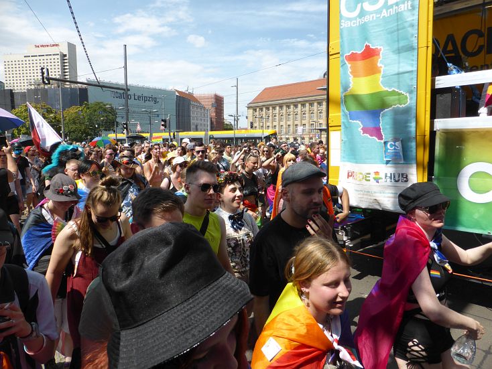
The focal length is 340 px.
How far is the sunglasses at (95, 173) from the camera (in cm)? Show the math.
Edge pixels: (86, 173), (102, 173)
Real size ≈ 13.8 cm
Size in pixels = 102 - 86 = 16 px
Depth = focal length · real size / size in pixels = 340 · 13.8 / 16 = 293.2 cm
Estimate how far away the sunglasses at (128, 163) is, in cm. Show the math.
Edge pixels: (120, 161), (135, 163)
Real size ≈ 17.3 cm
Size in pixels = √((135 - 120)² + (163 - 161)²) = 15 px
Depth = focal length · real size / size in pixels = 340 · 17.3 / 15 = 392.1 cm
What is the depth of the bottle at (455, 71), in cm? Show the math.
Edge pixels: (454, 64), (454, 87)
Real size ≈ 25.6 cm
Size in pixels = 87 - 64 = 23 px
Depth = focal length · real size / size in pixels = 340 · 25.6 / 23 = 378.4 cm
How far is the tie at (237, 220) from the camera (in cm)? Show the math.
Edge pixels: (237, 212), (237, 231)
Real size ≈ 11.7 cm
Size in pixels = 231 - 212 = 19 px
Depth = focal length · real size / size in pixels = 340 · 11.7 / 19 = 209.4 cm
